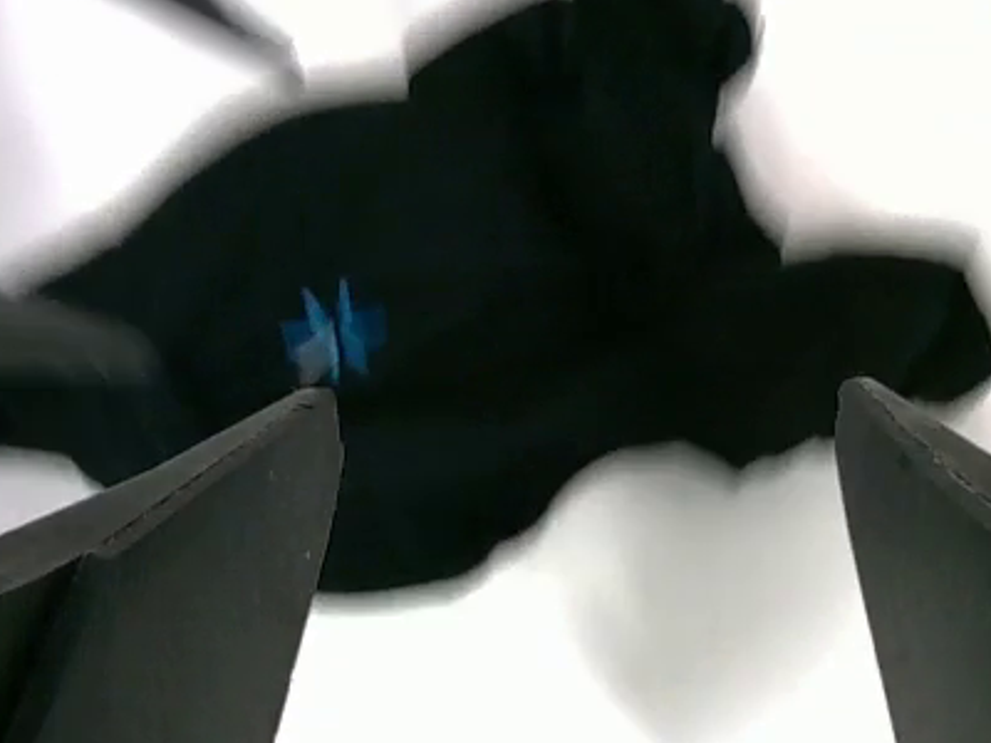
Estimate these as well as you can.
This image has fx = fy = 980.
The sideways correction needed to align the end effector with the black cloth at (x=526, y=248) is 4.2 cm left.
Along the tool axis, the black cloth at (x=526, y=248) sits beyond the tool tip by 24.9 cm.
